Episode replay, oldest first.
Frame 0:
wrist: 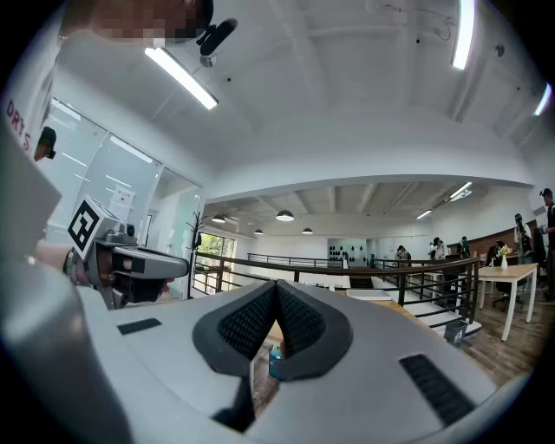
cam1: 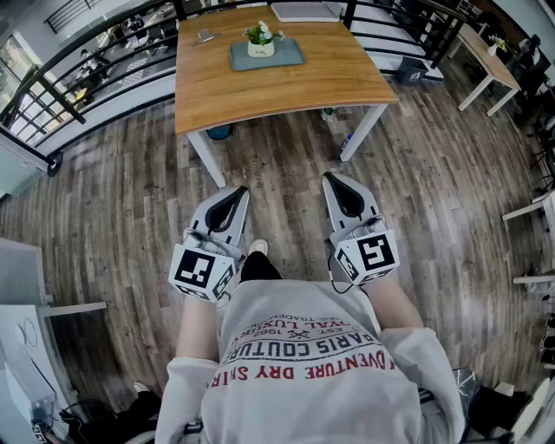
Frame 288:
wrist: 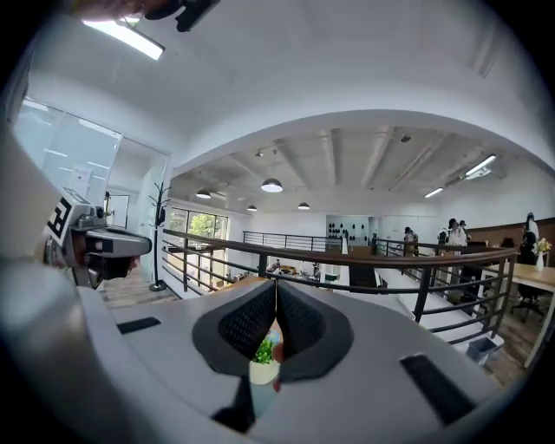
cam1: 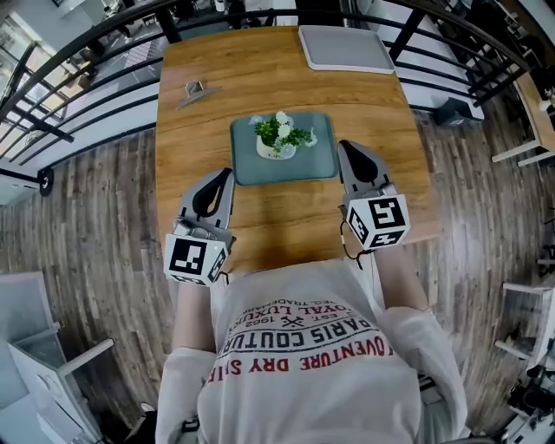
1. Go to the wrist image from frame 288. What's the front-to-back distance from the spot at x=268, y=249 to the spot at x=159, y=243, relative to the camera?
2.1 ft.
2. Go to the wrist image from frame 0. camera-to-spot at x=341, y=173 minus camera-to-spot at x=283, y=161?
-1.6 ft.
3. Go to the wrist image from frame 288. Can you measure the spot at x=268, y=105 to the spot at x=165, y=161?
6.7 ft.
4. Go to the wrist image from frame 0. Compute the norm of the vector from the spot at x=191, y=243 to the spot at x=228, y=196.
3.7 ft.
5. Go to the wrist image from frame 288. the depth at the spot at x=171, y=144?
6.1 ft.
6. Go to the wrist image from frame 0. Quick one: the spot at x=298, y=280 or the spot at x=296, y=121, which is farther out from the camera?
The spot at x=296, y=121.
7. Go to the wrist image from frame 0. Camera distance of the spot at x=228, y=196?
8.0 ft.
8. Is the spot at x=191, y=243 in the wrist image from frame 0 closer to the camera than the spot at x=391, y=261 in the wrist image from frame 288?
No.
